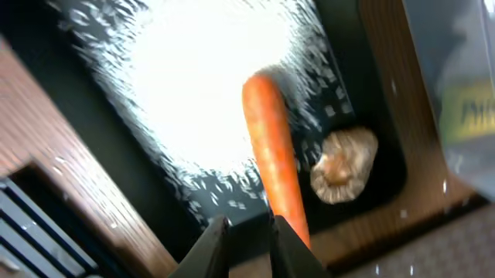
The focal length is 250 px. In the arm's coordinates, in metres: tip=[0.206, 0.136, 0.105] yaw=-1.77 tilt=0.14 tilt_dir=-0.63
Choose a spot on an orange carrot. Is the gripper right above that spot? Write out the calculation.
Orange carrot: at (271, 155)
Going straight down, the gripper lands at: (239, 137)
Gap right in the image ≈ 0.019 m
Gap up in the image ≈ 0.001 m
Image right, in the arm's axes = (cos(yaw), sin(yaw)) = (cos(-1.77), sin(-1.77)) = (-0.198, -0.980)
Image up, in the arm's axes = (-sin(yaw), cos(yaw)) = (0.980, -0.198)
Move = gap right × image right + gap up × image up = 0.019 × (-0.198, -0.980) + 0.001 × (0.980, -0.198) = (-0.003, -0.019) m
Target = tip + move = (0.206, 0.136) + (-0.003, -0.019) = (0.203, 0.117) m
Distance to move = √((-0.003)² + (-0.019)²) = 0.019 m
Lined up (within 0.02 m)? 0.019 < 0.02, so yes
